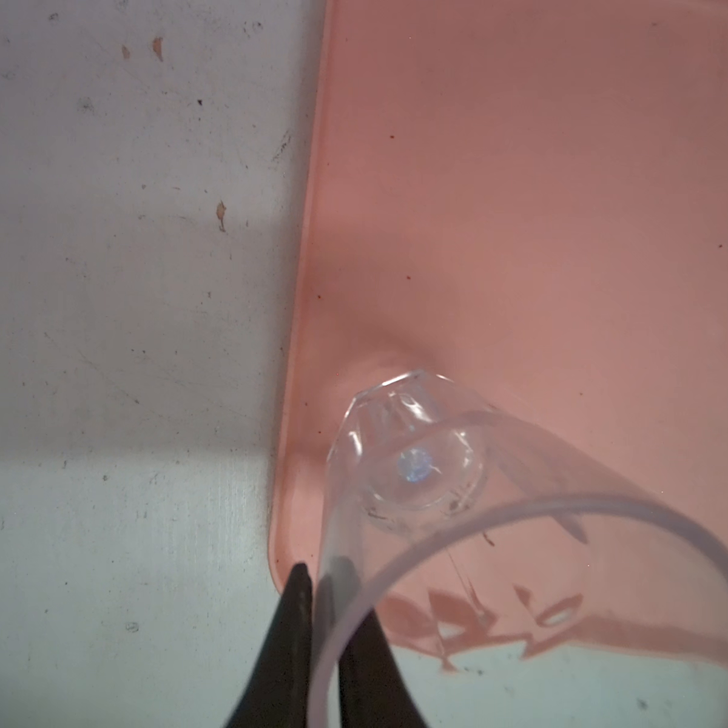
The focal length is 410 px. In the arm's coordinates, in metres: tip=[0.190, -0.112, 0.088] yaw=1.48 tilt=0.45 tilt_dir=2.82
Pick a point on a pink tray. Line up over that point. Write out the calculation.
Pink tray: pixel (604, 221)
Where the gripper would land: (298, 482)
Offset right in the picture ~ 0.130 m
Offset up in the picture ~ 0.102 m
Picture right, in the arm's axes = (cos(yaw), sin(yaw)) = (cos(1.48), sin(1.48)) = (0.091, 0.996)
Picture up, in the arm's axes = (-sin(yaw), cos(yaw)) = (-0.996, 0.091)
Move = offset right * picture right + offset up * picture up = 0.130 * (0.091, 0.996) + 0.102 * (-0.996, 0.091) = (-0.090, 0.139) m
New position = tip + move = (0.190, -0.112) + (-0.090, 0.139) = (0.100, 0.027) m
Length of the move = sqrt((-0.090)**2 + 0.139**2) = 0.166 m
Lined up already (within 0.02 m)? 0.166 >= 0.02, so no
